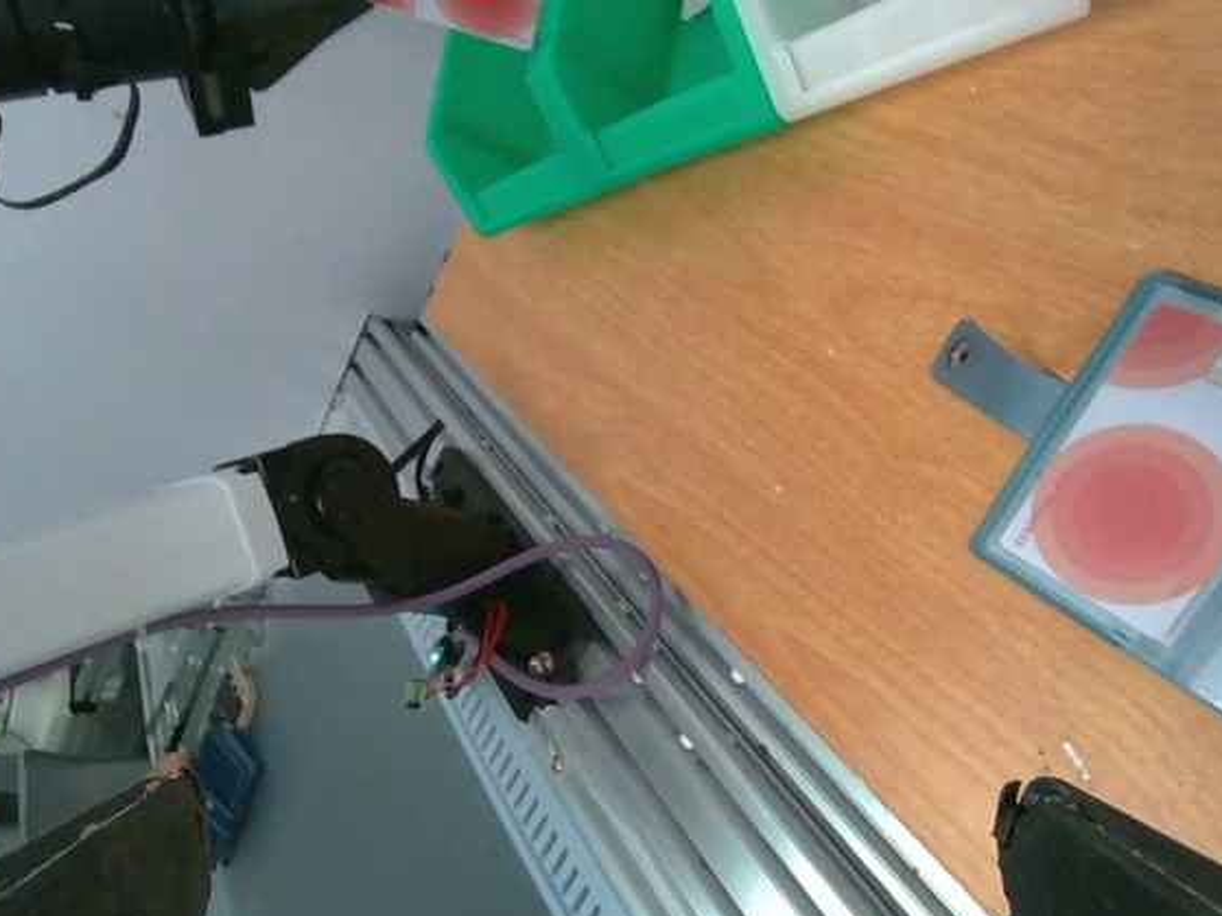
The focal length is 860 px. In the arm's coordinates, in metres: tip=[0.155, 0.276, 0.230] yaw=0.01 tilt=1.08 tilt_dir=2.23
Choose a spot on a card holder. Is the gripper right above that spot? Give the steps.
Card holder: at (1148, 512)
Where the gripper would land: (1199, 818)
Error right in the image ≈ 0.006 m, after correcting for the viewing angle (in raw pixels, the point is left of the landing spot)
Error up in the image ≈ 0.085 m
Image right, in the arm's axes = (cos(yaw), sin(yaw)) = (cos(0.01), sin(0.01)) = (1.000, 0.010)
Image up, in the arm's axes = (-sin(yaw), cos(yaw)) = (-0.010, 1.000)
Move = error right × image right + error up × image up = 0.006 × (1.000, 0.010) + 0.085 × (-0.010, 1.000) = (0.005, 0.085) m
Goal = tip + move = (0.155, 0.276) + (0.005, 0.085) = (0.160, 0.361) m
Distance to move = √(0.005² + 0.085²) = 0.085 m
Lined up (within 0.02 m)? 0.085 ≥ 0.02, so no
